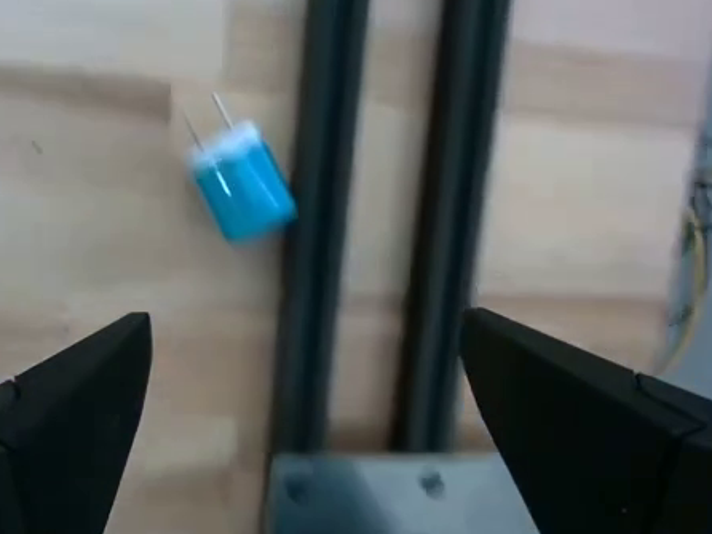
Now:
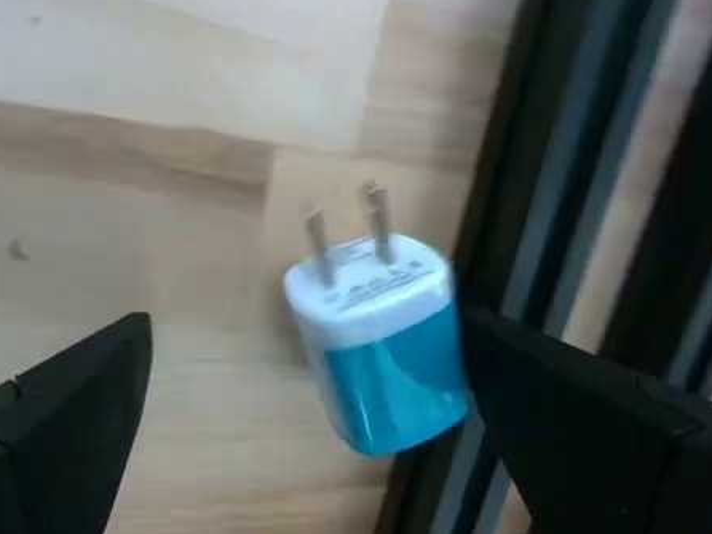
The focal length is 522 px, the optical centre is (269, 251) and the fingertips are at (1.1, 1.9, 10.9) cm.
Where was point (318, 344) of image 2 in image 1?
[194, 176]
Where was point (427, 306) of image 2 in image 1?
[247, 146]
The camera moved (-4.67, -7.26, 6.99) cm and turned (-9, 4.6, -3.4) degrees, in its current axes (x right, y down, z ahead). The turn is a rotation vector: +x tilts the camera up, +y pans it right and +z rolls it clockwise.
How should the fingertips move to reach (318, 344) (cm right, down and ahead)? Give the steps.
In image 1: (194, 176)
Lens distortion: small
With the camera's turn undone = (194, 176) rotated by (9, -4.6, 3.4) degrees = (154, 82)
Parallax in y = 82 - 344 = -262 px
Pixels from centre = 82 - 251 = -169 px
Depth = (focal length · move down - pixels from centre · move ahead) / parallax = (522 · (-7.26) - (-169) · 6.99) / (-262) = (-3789.72 - (-1181.31)) / (-262) = -2608.41 / (-262) = 10.0 cm
Right of the camera = (x - centre x) · depth / focal length = (318 - 269) · 10.0 / 522 = 0.9 cm
Down from the camera = (y - centre y) · depth / focal length = (344 - 251) · 10.0 / 522 = 1.8 cm
Offset = (right, down, depth) - fingertips = (0.9, 1.8, 10.0) - (1.1, 1.9, 10.9) = (-0.2, -0.1, -0.9) cm
Between the fingers? yes
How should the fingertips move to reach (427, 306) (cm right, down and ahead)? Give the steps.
In image 1: (247, 146)
Lens distortion: small
With the camera's turn undone = (247, 146) rotated by (9, -4.6, 3.4) degrees = (212, 54)
Parallax in y = 54 - 306 = -252 px
Pixels from centre = 54 - 251 = -197 px
Depth = (focal length · move down - pixels from centre · move ahead) / parallax = (522 · (-7.26) - (-197) · 6.99) / (-252) = (-3789.72 - (-1377.03)) / (-252) = -2412.69 / (-252) = 9.6 cm
Right of the camera = (x - centre x) · depth / focal length = (427 - 269) · 9.6 / 522 = 2.9 cm
Down from the camera = (y - centre y) · depth / focal length = (306 - 251) · 9.6 / 522 = 1.0 cm
Offset = (right, down, depth) - fingertips = (2.9, 1.0, 9.6) - (1.1, 1.9, 10.9) = (1.8, -0.9, -1.3) cm
Between the fingers? maybe
